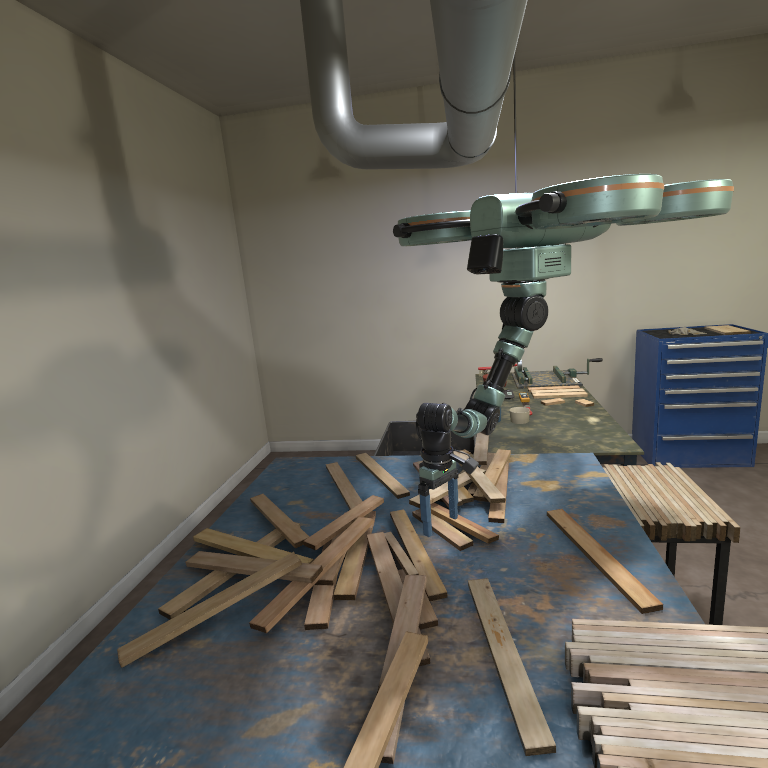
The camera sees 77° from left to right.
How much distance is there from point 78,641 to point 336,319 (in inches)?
109.34

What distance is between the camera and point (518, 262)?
3.875 ft

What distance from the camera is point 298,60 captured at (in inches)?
116.77

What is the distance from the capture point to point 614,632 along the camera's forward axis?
98.5 cm

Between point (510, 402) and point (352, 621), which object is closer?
point (352, 621)

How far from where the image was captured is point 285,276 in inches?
161.80

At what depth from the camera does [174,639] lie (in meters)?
1.15

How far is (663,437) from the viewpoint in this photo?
3.45 metres

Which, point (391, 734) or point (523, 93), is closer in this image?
point (391, 734)

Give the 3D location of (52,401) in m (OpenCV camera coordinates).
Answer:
(-1.538, 0.081, 2.218)

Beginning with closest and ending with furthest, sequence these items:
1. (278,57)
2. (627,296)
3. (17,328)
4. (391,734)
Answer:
(391,734) → (17,328) → (278,57) → (627,296)

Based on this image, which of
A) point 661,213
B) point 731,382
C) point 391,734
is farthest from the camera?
point 731,382

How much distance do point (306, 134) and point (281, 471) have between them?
115.10 inches

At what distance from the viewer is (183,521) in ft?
10.37

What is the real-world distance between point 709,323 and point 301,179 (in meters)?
3.39

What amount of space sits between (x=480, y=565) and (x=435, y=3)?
124.3 cm

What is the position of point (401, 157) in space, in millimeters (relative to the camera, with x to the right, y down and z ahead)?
(63, -816, 1722)

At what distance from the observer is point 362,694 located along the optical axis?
0.96 m

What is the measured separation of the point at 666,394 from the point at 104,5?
3.96m

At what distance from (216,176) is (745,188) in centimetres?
392.9

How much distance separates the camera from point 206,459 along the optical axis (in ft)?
11.40

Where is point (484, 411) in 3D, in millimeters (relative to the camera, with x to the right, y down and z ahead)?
(257, 70, 1222)

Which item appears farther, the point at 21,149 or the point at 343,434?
the point at 343,434
